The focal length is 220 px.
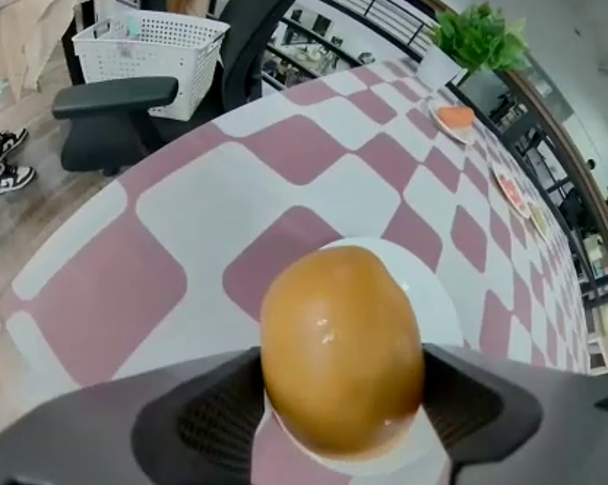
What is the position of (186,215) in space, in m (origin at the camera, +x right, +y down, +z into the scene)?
(-0.073, -0.016, 0.132)

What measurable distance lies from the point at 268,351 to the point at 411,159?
0.890 feet

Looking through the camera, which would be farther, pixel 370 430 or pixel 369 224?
pixel 369 224

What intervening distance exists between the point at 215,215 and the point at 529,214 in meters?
0.634

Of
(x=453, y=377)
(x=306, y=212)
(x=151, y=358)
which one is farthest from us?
(x=306, y=212)

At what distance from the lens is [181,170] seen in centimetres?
14.3

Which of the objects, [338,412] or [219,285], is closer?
[338,412]

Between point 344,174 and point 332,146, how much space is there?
35 mm

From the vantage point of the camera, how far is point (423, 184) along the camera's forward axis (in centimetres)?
23.3

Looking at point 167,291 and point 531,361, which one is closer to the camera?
point 167,291

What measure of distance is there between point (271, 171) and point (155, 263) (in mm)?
101

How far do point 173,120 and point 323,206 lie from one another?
589 mm

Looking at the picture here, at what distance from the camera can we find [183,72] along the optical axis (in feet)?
1.354

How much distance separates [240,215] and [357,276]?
3.97 inches

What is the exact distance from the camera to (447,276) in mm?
185

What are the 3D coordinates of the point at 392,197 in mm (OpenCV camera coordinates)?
(86, -44, 202)

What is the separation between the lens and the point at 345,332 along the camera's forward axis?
5.8 centimetres

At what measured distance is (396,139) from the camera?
256mm

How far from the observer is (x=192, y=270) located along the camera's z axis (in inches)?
4.72

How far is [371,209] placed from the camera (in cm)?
18.6

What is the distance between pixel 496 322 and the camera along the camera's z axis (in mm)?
185

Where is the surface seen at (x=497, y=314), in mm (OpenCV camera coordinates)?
(222, 87, 190)

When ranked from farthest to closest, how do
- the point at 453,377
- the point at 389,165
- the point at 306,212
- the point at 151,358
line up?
the point at 389,165 > the point at 306,212 > the point at 151,358 > the point at 453,377
